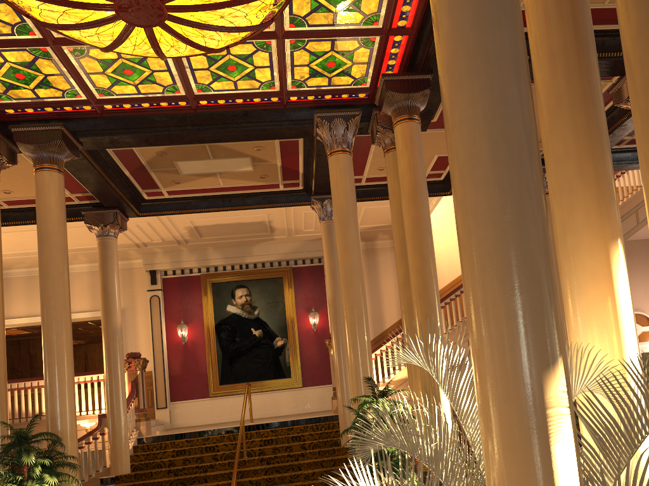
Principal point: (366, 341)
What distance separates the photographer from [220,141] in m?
8.22

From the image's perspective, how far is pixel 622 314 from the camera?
9.47ft

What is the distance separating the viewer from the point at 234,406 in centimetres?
1513

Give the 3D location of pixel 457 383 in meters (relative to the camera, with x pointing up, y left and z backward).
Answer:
(-0.19, -0.41, -2.50)

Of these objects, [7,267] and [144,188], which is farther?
[7,267]

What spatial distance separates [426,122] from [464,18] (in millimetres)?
6641

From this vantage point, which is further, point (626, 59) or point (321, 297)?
point (321, 297)

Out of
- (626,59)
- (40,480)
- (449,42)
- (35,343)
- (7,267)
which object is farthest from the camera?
(35,343)

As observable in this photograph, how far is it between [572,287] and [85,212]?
9918 millimetres

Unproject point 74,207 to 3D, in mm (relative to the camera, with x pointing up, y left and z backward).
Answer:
(2603, 5764, -10755)

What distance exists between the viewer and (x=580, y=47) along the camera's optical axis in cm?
301

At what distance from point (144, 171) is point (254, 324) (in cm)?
634

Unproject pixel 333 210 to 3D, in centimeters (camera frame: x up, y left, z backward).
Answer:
(186, 51, -782)

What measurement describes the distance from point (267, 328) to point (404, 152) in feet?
30.4

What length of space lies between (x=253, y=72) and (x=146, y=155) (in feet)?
9.78

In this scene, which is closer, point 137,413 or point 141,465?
point 141,465

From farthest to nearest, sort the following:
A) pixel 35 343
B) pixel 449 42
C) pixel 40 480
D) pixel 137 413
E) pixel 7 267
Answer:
pixel 35 343, pixel 7 267, pixel 137 413, pixel 40 480, pixel 449 42

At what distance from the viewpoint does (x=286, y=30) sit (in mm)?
6351

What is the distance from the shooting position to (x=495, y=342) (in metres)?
1.98

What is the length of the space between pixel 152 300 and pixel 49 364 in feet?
27.4

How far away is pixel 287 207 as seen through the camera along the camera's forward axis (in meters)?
12.6

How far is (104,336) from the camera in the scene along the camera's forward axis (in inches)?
404

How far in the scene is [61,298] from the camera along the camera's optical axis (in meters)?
7.20
